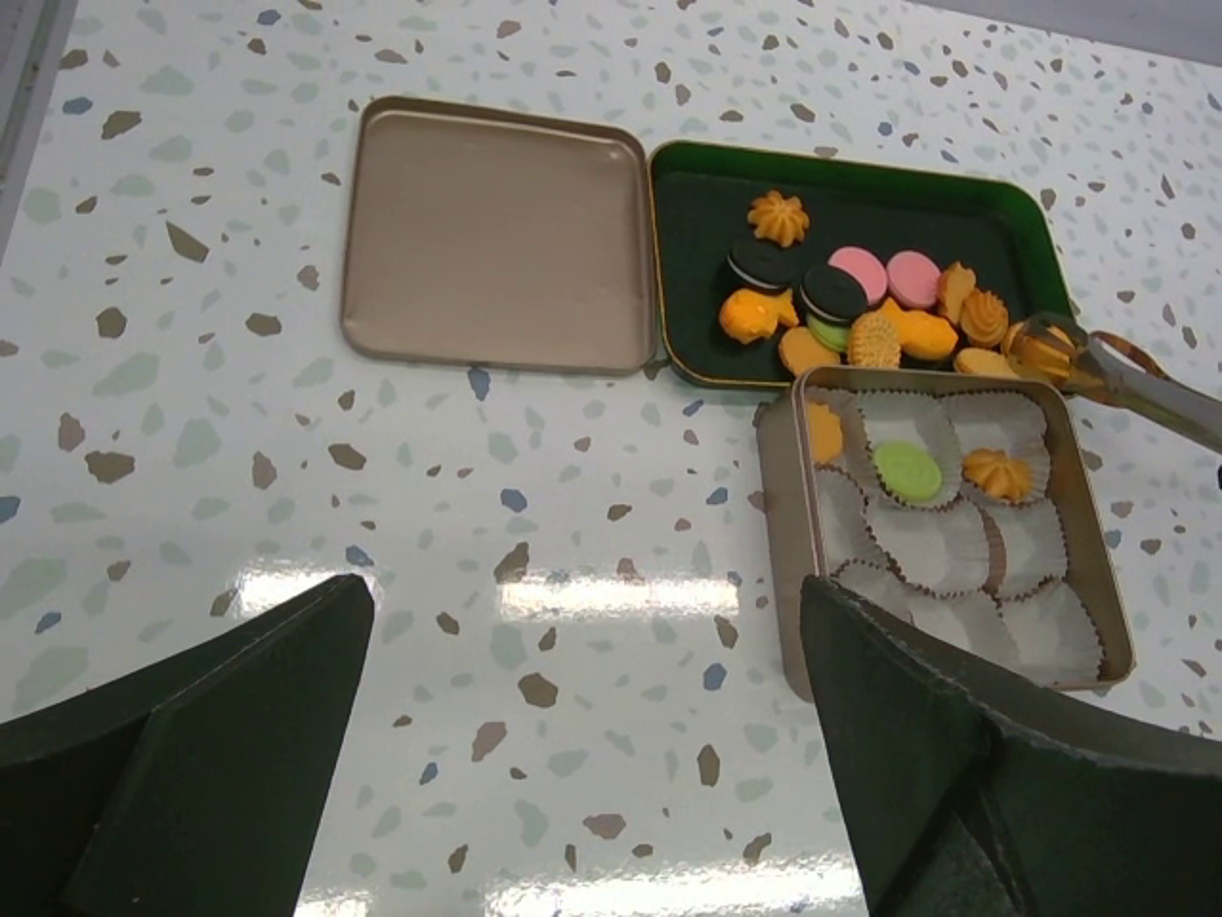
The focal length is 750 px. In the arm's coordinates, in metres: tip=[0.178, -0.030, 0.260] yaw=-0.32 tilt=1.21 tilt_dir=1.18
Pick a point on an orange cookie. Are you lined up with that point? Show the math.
Orange cookie: pixel (875, 335)
Spot straight below the gripper: (497, 683)
Gap right in the picture ≈ 0.224 m
Gap up in the picture ≈ 0.217 m
Picture right, in the arm's axes = (cos(yaw), sin(yaw)) = (cos(-0.32), sin(-0.32)) = (0.949, -0.315)
Picture up, in the arm's axes = (-sin(yaw), cos(yaw)) = (0.315, 0.949)
Move = gap right * picture right + gap up * picture up = 0.224 * (0.949, -0.315) + 0.217 * (0.315, 0.949) = (0.281, 0.135) m
Goal = tip + move = (0.178, -0.030) + (0.281, 0.135) = (0.459, 0.105) m
Length of the move = sqrt(0.281^2 + 0.135^2) = 0.312 m
Lined up (within 0.02 m)? 0.312 >= 0.02, so no
